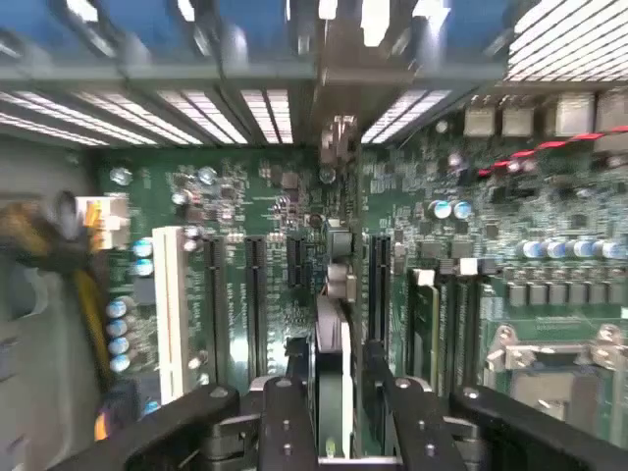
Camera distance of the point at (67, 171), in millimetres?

Around 171 millimetres.

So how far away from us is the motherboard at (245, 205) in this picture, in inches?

The motherboard at (245, 205) sits about 8 inches away.

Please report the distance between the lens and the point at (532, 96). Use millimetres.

Close to 168 millimetres.

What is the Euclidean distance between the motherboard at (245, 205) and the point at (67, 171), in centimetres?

About 8 centimetres.

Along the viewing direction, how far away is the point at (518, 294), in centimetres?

The point at (518, 294) sits about 20 centimetres away.

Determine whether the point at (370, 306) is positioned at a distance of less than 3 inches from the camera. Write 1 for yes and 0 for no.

0

